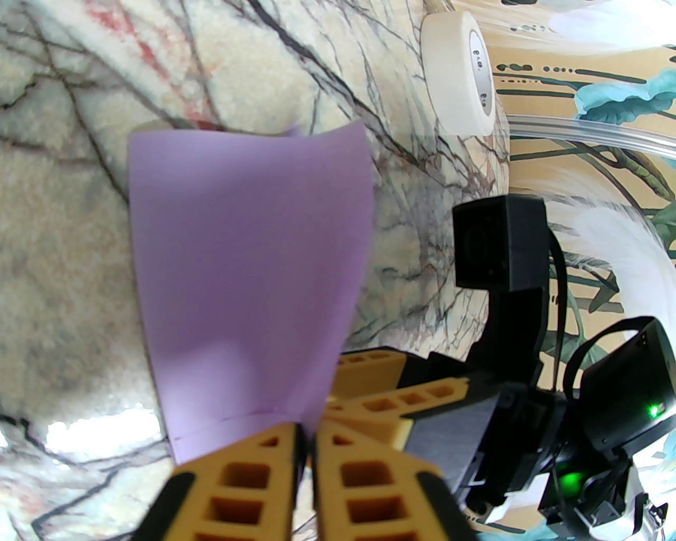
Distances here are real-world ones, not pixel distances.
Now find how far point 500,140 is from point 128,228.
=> 58.4 centimetres
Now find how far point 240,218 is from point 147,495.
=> 11.4 centimetres
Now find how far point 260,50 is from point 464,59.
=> 17.6 centimetres
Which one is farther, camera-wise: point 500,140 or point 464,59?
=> Point 500,140
